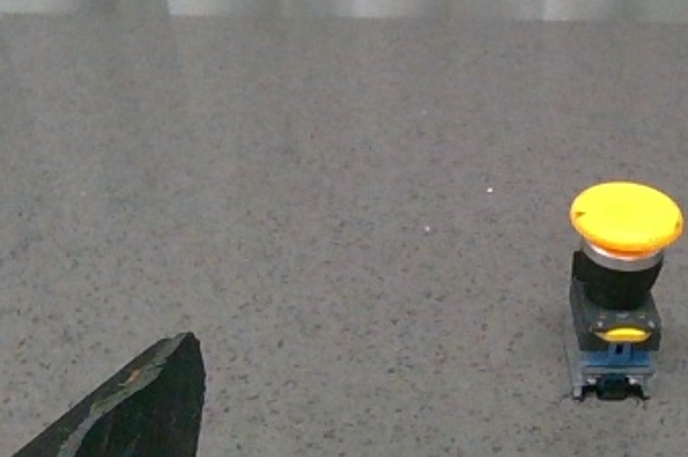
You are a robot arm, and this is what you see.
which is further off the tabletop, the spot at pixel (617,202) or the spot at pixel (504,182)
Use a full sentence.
Of the spot at pixel (617,202) and the spot at pixel (504,182), the spot at pixel (617,202) is higher.
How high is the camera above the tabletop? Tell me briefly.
The lens's height over the tabletop is 220 mm.
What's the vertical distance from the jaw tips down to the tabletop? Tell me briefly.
The tool tip's height over the tabletop is 151 mm.
